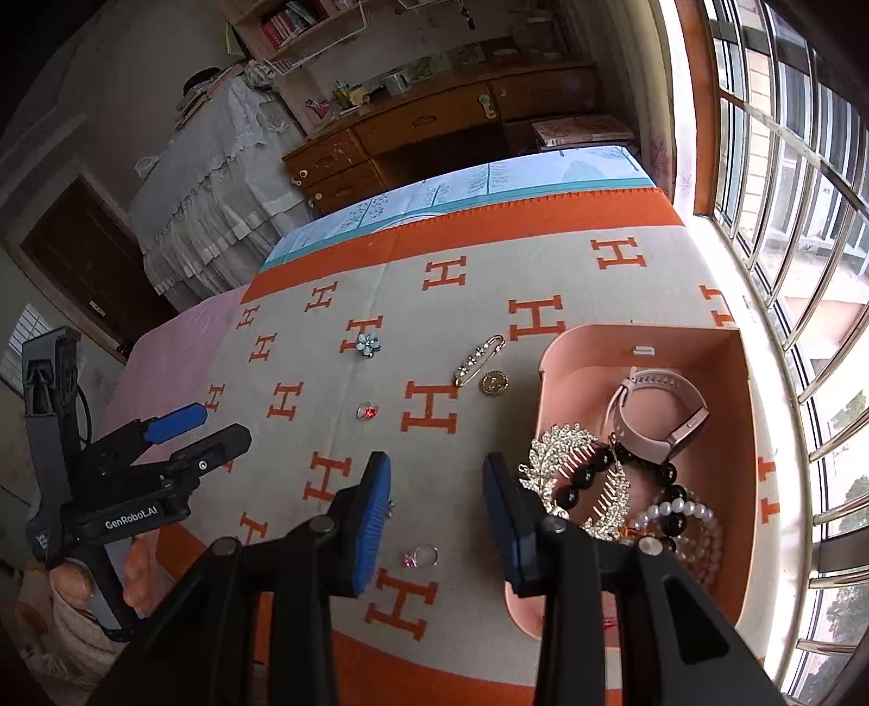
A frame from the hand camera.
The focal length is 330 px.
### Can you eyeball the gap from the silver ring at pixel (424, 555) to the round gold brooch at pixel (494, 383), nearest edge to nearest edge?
4.5 inches

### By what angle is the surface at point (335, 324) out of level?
0 deg

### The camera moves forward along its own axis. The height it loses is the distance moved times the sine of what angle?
48 deg

